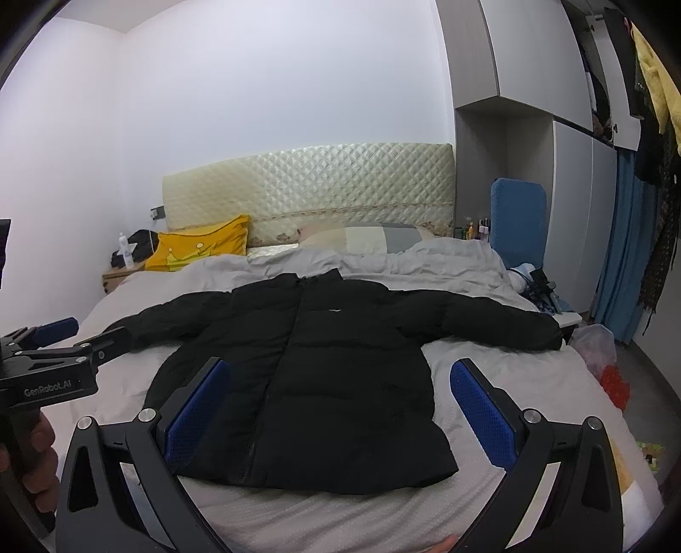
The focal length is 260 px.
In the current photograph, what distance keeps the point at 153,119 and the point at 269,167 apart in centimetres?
99.5

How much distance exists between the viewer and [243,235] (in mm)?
1313

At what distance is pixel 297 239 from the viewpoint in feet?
4.666

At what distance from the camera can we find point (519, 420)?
0.062 meters

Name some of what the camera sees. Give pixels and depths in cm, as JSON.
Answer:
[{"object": "bed", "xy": [511, 374], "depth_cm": 44.5}]

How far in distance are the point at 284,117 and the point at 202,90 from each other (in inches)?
23.42

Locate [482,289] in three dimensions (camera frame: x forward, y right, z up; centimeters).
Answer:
(75.3, 46.0, -1.7)

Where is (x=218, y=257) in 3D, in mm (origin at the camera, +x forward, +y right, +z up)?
(970, -484, 110)

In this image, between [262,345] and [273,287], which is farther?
[273,287]

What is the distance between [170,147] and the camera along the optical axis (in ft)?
4.100

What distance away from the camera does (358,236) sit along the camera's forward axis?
3.731 ft

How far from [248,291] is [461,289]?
66.3 centimetres

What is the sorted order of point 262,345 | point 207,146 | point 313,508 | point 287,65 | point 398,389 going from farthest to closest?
point 207,146, point 287,65, point 262,345, point 398,389, point 313,508

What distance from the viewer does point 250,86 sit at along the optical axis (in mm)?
1124

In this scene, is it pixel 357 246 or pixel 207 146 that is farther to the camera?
pixel 207 146

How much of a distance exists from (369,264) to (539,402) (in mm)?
710

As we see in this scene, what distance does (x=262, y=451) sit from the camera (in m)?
0.280

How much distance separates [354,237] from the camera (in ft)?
3.722
